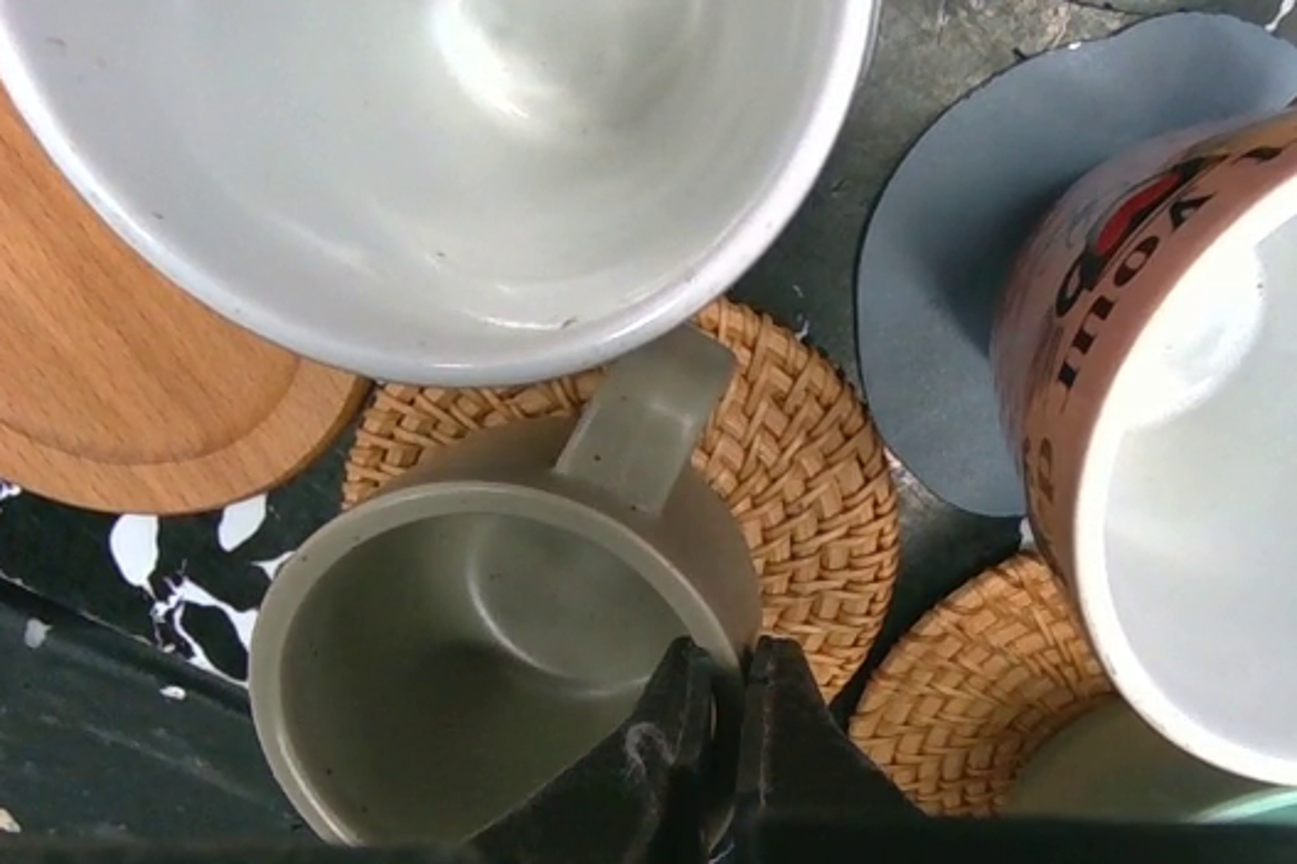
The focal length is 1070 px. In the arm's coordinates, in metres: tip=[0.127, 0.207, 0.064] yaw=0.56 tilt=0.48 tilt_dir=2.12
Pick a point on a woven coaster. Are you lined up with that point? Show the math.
Woven coaster: at (793, 464)
Spot straight below the gripper: (743, 535)
Gap right in the image ≈ 0.008 m
Gap up in the image ≈ 0.014 m
Image right, in the arm's axes = (cos(yaw), sin(yaw)) = (cos(0.56), sin(0.56)) = (0.847, 0.531)
Image up, in the arm's axes = (-sin(yaw), cos(yaw)) = (-0.531, 0.847)
Move = gap right * image right + gap up * image up = 0.008 * (0.847, 0.531) + 0.014 * (-0.531, 0.847) = (-0.001, 0.016) m
Target = tip + move = (0.127, 0.207) + (-0.001, 0.016) = (0.126, 0.223) m
Distance to move = sqrt((-0.001)^2 + 0.016^2) = 0.016 m
Lined up (within 0.02 m)? 0.016 < 0.02, so yes
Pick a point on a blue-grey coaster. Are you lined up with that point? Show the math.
Blue-grey coaster: at (1185, 70)
Spot straight below the gripper: (743, 535)
Gap right in the image ≈ 0.070 m
Gap up in the image ≈ 0.076 m
Image right, in the arm's axes = (cos(yaw), sin(yaw)) = (cos(0.56), sin(0.56)) = (0.847, 0.531)
Image up, in the arm's axes = (-sin(yaw), cos(yaw)) = (-0.531, 0.847)
Move = gap right * image right + gap up * image up = 0.070 * (0.847, 0.531) + 0.076 * (-0.531, 0.847) = (0.019, 0.102) m
Target = tip + move = (0.127, 0.207) + (0.019, 0.102) = (0.146, 0.309) m
Distance to move = sqrt(0.019^2 + 0.102^2) = 0.104 m
Lined up (within 0.02 m)? 0.104 >= 0.02, so no
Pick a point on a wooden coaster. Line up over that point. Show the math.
Wooden coaster: at (11, 326)
Spot straight below the gripper: (743, 535)
Gap right in the image ≈ -0.118 m
Gap up in the image ≈ 0.039 m
Image right, in the arm's axes = (cos(yaw), sin(yaw)) = (cos(0.56), sin(0.56)) = (0.847, 0.531)
Image up, in the arm's axes = (-sin(yaw), cos(yaw)) = (-0.531, 0.847)
Move = gap right * image right + gap up * image up = -0.118 * (0.847, 0.531) + 0.039 * (-0.531, 0.847) = (-0.121, -0.030) m
Target = tip + move = (0.127, 0.207) + (-0.121, -0.030) = (0.006, 0.177) m
Distance to move = sqrt((-0.121)^2 + (-0.030)^2) = 0.125 m
Lined up already (within 0.02 m)? 0.125 >= 0.02, so no
